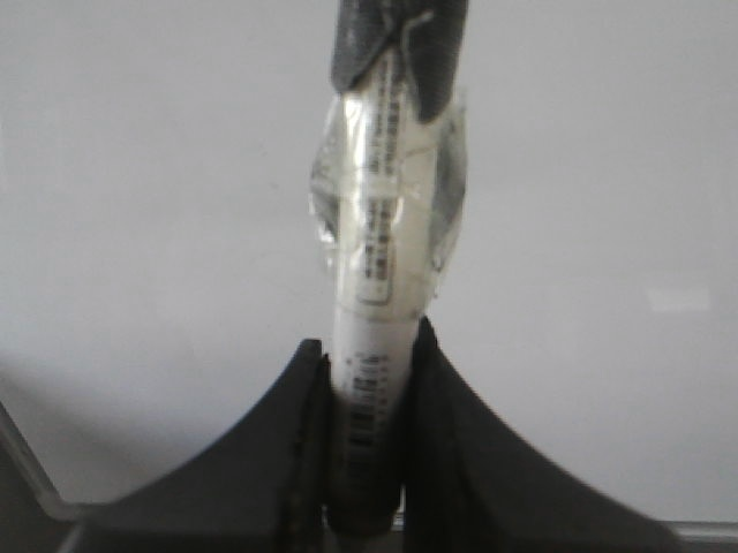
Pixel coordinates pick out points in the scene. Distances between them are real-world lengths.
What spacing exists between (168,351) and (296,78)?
7.40 inches

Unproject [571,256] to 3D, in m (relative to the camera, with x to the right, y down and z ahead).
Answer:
(0.098, 0.003, 0.276)

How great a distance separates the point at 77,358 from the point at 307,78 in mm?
234

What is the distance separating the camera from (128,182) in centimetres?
28.6

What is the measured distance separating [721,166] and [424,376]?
20.9 centimetres

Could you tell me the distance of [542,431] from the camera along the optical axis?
335 millimetres

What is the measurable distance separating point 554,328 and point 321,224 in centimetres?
22.7

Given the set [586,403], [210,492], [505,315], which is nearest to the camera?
[210,492]

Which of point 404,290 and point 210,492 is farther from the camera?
point 404,290

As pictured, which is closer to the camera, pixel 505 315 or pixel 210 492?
pixel 210 492

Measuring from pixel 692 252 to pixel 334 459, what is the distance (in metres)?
0.229

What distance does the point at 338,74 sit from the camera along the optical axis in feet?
0.304

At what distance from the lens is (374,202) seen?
0.092m

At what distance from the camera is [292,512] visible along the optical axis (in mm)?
62

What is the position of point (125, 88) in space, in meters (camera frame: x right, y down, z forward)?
(-0.112, -0.074, 0.260)

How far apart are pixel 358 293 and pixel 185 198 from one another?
21.4cm

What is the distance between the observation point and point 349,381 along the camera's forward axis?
0.331 ft

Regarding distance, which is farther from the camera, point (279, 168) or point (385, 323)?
point (279, 168)

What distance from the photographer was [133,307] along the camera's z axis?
327mm

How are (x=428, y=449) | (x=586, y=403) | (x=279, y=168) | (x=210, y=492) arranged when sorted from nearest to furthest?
(x=210, y=492), (x=428, y=449), (x=279, y=168), (x=586, y=403)

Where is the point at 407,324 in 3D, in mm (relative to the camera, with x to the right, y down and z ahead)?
(7, 13, 98)

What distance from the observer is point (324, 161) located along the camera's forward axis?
0.098 m

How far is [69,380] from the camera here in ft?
1.197
